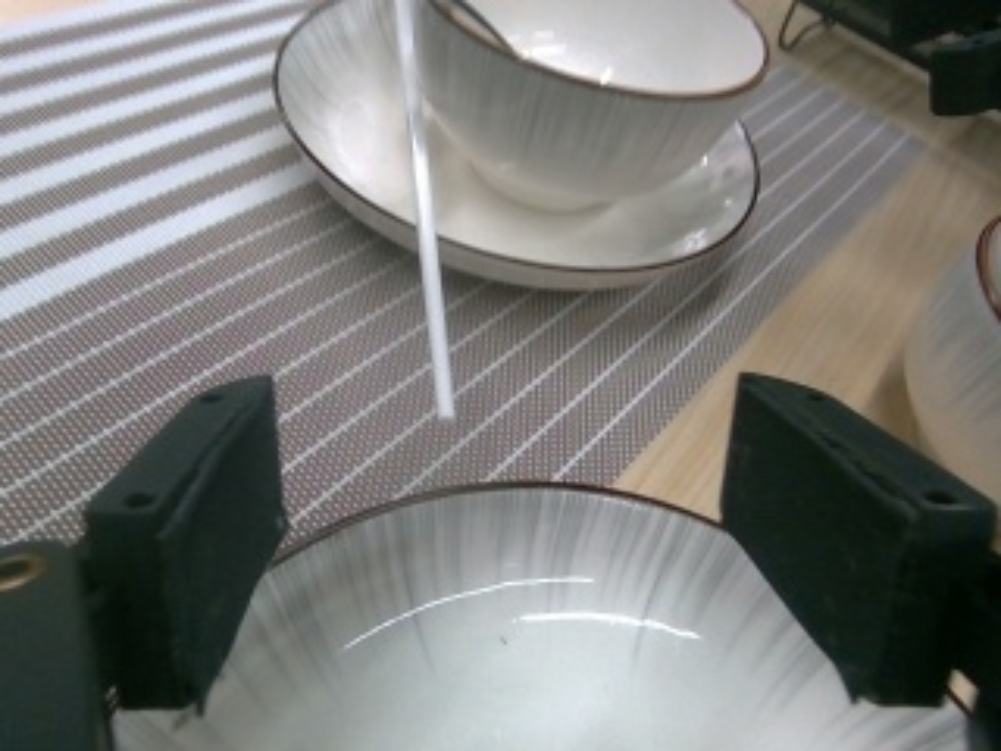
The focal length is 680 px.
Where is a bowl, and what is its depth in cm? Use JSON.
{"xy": [583, 117], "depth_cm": 18.8}
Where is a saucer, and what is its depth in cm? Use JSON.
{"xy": [611, 245], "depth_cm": 24.5}
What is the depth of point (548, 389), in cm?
21.2
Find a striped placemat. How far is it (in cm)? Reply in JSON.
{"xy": [70, 251], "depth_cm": 21.1}
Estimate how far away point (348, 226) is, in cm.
24.0
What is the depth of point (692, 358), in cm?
23.2
